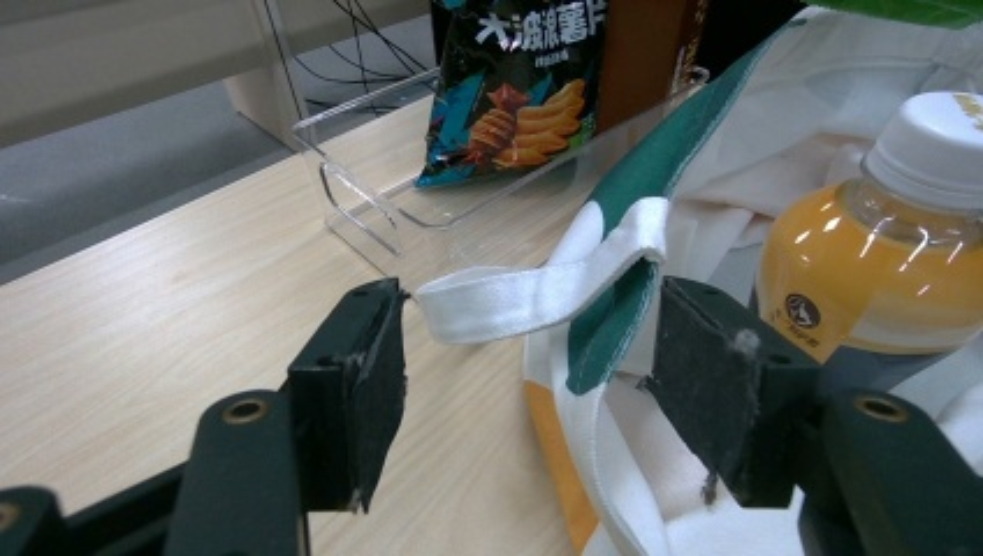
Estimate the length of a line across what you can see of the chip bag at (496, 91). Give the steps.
Real span ≈ 10.9 cm
Edges: (439, 86), (594, 102)
Apparent span = sqrt((594 - 439)^2 + (102 - 86)^2) = 156 px
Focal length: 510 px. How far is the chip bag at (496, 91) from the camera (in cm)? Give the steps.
Distance = focal length * real span / apparent span = 510 * 10.9 / 156 = 35.6 cm
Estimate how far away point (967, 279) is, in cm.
12.9
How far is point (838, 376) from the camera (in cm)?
15.2
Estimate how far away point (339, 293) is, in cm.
32.2
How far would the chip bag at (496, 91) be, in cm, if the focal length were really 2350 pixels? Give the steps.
Distance = focal length * real span / apparent span = 2350 * 10.9 / 156 = 164.2 cm
